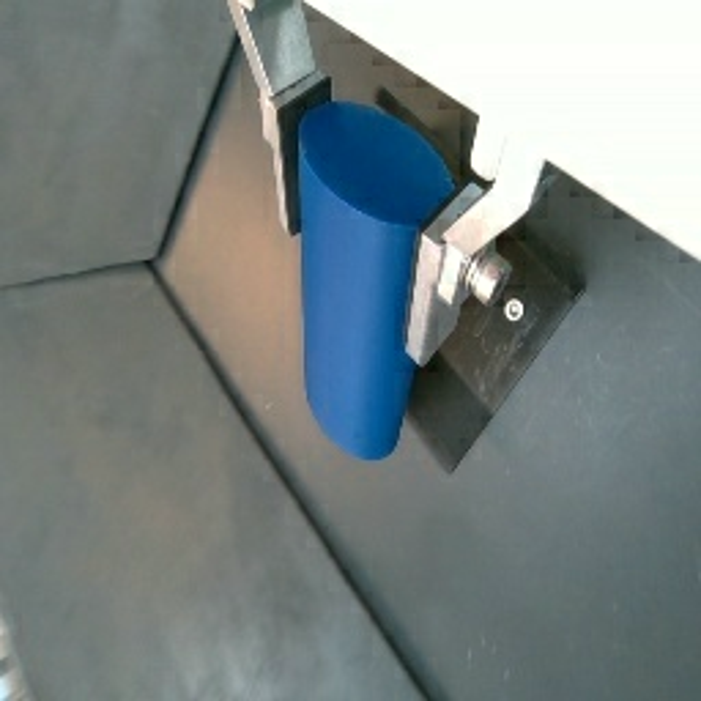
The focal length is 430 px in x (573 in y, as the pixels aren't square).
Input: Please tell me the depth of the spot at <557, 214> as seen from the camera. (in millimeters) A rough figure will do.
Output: 242
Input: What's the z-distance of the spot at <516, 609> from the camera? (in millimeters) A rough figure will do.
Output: 272
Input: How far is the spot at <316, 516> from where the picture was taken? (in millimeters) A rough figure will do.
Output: 346
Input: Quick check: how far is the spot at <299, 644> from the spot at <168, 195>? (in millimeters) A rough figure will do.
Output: 303
